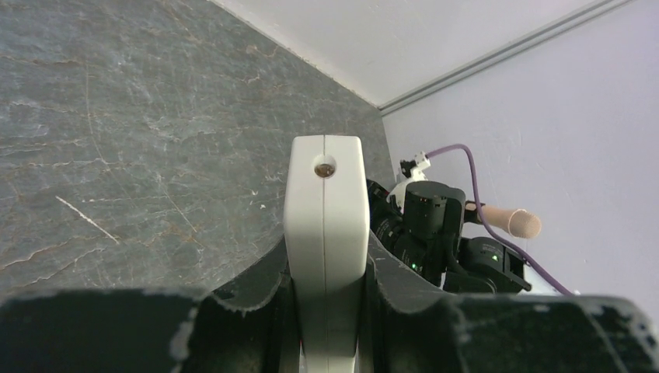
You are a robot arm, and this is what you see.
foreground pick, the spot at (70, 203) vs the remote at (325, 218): the remote at (325, 218)
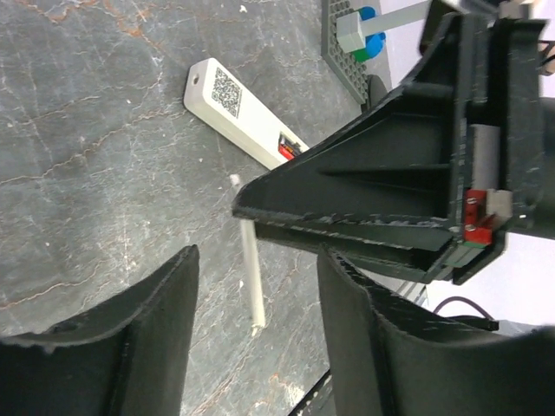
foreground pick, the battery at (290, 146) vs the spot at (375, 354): the spot at (375, 354)
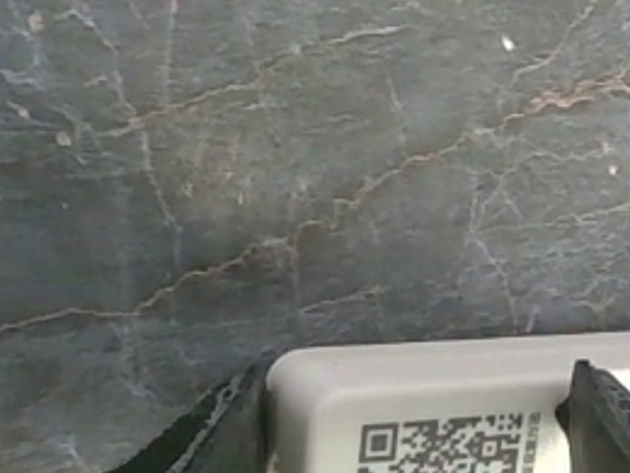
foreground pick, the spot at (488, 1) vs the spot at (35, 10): the spot at (35, 10)
